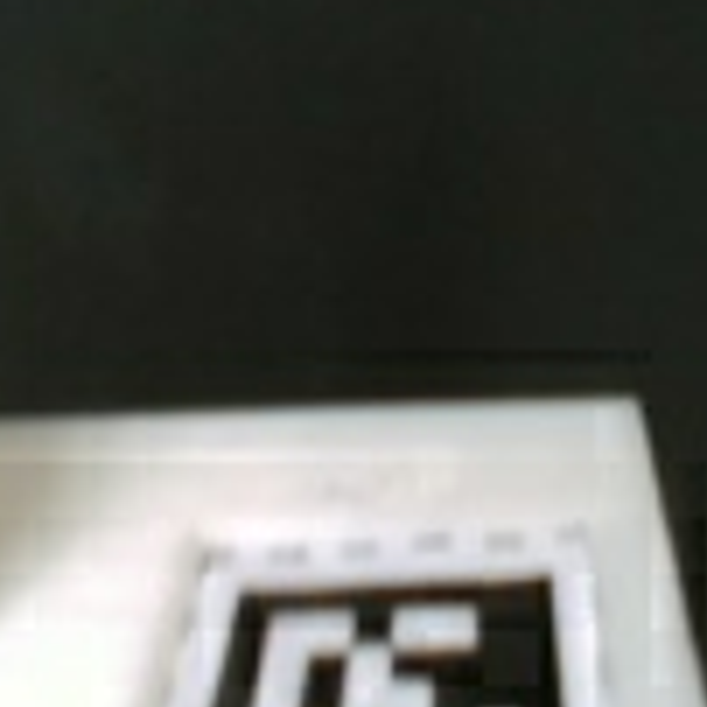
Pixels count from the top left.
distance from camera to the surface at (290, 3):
13 centimeters.
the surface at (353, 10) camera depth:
13 centimeters.
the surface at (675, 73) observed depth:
13 centimeters.
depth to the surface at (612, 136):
13 centimeters.
